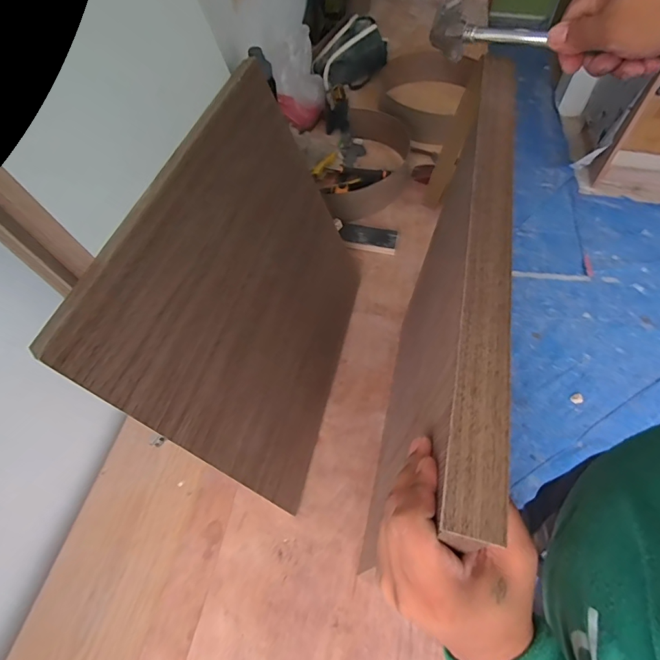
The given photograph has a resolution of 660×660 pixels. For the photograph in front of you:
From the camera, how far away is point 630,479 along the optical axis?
0.904 ft

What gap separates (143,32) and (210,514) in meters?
0.655

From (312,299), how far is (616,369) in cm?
124.0

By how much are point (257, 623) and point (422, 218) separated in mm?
817

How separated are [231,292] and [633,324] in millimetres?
1552

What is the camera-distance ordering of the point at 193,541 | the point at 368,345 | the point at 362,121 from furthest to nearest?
1. the point at 362,121
2. the point at 368,345
3. the point at 193,541

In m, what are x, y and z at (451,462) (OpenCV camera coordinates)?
(0.058, 0.063, 0.200)

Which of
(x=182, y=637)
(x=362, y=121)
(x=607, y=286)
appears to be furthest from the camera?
(x=607, y=286)

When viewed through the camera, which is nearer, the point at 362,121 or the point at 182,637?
the point at 182,637

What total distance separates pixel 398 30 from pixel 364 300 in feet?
3.976

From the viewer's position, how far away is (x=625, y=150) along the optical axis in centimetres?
188.0

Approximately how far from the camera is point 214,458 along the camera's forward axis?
0.466 meters

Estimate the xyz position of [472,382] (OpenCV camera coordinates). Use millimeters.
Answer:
(76, 28, 223)

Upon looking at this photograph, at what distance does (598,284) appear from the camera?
5.248 feet

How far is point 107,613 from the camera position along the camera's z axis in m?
0.558

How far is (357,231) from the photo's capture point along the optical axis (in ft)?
2.988

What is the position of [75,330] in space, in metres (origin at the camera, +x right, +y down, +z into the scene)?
(-0.195, 0.000, 0.322)

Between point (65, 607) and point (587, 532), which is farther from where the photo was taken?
point (65, 607)

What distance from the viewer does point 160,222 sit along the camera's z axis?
1.336 ft

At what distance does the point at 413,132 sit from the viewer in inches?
42.93

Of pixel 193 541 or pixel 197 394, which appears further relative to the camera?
pixel 193 541

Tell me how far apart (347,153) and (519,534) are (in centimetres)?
105.8

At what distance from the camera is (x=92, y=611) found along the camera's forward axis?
1.837 feet
